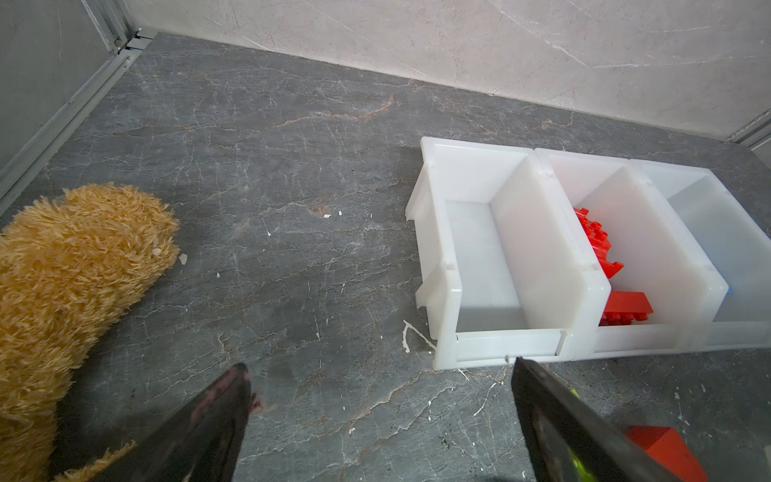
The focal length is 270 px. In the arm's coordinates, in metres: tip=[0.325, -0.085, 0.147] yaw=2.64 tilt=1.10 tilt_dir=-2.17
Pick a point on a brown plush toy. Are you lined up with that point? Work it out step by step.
Brown plush toy: at (86, 248)
Going straight down, the gripper lands at: (353, 412)
Gap right in the picture: about -0.158 m
Gap up in the picture: about 0.065 m
Picture right, in the arm's axes = (cos(yaw), sin(yaw)) = (cos(2.64), sin(2.64)) = (-0.877, 0.481)
Picture up, in the arm's axes = (-sin(yaw), cos(yaw)) = (-0.481, -0.877)
Move = gap right * picture right + gap up * picture up = -0.158 * (-0.877, 0.481) + 0.065 * (-0.481, -0.877) = (0.107, -0.133) m
New position = tip + move = (0.325, -0.085) + (0.107, -0.133) = (0.432, -0.218) m
Length of the move = sqrt(0.107^2 + (-0.133)^2) = 0.171 m
Lined up (within 0.02 m)? 0.171 >= 0.02, so no
